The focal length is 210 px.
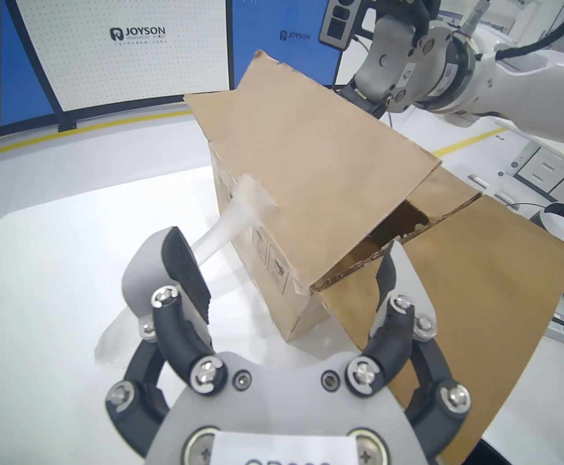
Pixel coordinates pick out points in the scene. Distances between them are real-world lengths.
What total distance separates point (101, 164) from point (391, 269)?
1.917 meters

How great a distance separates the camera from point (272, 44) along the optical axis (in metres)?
2.100

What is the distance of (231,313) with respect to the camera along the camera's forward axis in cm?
29.5

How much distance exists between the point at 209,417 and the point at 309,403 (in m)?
0.026

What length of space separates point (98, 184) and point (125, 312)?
146.0 cm

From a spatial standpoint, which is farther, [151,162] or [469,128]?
[469,128]

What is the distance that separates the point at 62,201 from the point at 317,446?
1.834ft

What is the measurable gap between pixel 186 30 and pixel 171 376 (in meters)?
2.450

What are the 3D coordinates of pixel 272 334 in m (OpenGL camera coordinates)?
(-0.021, -0.139, -0.285)

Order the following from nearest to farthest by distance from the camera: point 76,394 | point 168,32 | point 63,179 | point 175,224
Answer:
point 76,394 → point 175,224 → point 63,179 → point 168,32

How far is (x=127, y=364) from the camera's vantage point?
0.240m

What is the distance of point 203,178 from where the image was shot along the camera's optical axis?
1.536 ft

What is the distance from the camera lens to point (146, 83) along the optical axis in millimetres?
1765

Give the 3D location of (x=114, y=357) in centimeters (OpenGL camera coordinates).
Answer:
(-21.2, -15.2, -24.2)

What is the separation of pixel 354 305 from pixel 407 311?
78 millimetres

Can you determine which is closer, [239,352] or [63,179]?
[239,352]

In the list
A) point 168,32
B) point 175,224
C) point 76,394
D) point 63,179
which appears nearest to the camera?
point 76,394

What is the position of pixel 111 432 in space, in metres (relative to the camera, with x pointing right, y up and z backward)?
(-0.187, -0.211, -0.199)

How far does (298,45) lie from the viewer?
2252 millimetres

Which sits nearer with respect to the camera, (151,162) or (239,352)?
(239,352)

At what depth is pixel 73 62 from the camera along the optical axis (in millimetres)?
1393

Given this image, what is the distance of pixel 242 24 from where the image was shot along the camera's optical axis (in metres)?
1.834

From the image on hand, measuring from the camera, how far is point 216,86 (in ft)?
6.902
